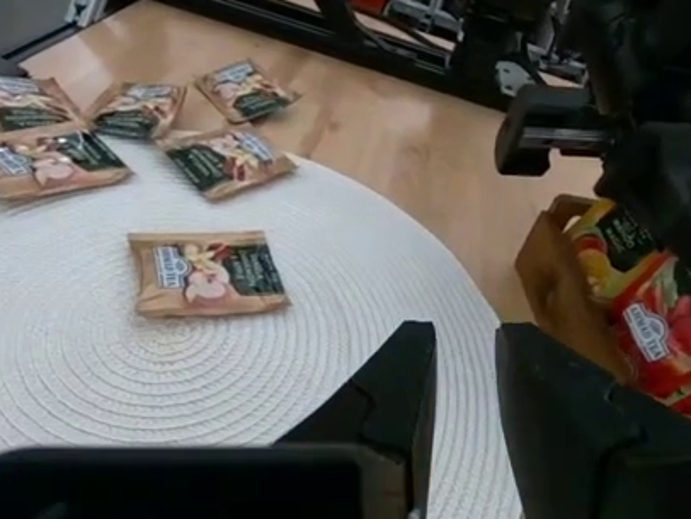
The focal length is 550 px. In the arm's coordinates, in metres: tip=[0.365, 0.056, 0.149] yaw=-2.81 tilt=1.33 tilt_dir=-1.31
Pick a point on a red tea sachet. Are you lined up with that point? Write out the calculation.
Red tea sachet: at (664, 330)
Where the gripper would land if it went straight down: below the picture
Error right in the picture ≈ 0.149 m
Error up in the picture ≈ 0.126 m
Picture right, in the arm's axes = (cos(yaw), sin(yaw)) = (cos(-2.81), sin(-2.81)) = (-0.946, -0.326)
Picture up, in the arm's axes = (-sin(yaw), cos(yaw)) = (0.326, -0.946)
Move = error right × picture right + error up × picture up = 0.149 × (-0.946, -0.326) + 0.126 × (0.326, -0.946) = (-0.100, -0.168) m
New position = tip + move = (0.365, 0.056) + (-0.100, -0.168) = (0.265, -0.112) m
Length of the move = √((-0.100)² + (-0.168)²) = 0.196 m
Lined up (within 0.02 m)? 0.196 ≥ 0.02, so no
